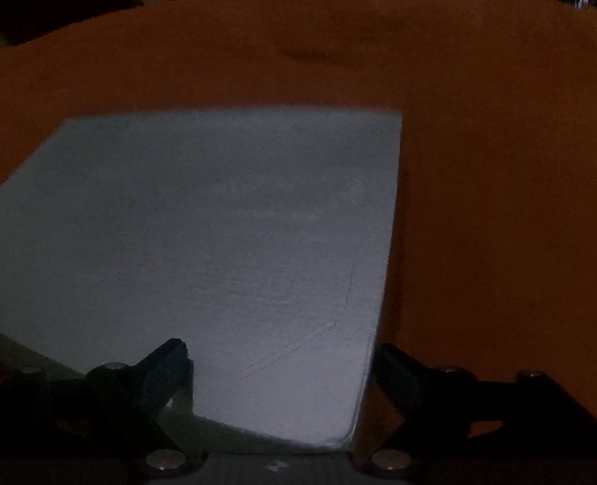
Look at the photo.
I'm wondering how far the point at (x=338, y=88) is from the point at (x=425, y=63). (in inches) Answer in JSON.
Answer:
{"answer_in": 4.1}
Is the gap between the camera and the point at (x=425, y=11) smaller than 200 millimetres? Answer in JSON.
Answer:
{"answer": false}
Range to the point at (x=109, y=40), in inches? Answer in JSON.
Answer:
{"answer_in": 21.3}
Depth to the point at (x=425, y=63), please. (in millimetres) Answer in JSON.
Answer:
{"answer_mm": 367}
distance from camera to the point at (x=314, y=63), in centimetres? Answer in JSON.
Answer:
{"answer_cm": 39.5}
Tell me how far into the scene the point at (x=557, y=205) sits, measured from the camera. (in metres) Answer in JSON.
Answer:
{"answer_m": 0.266}
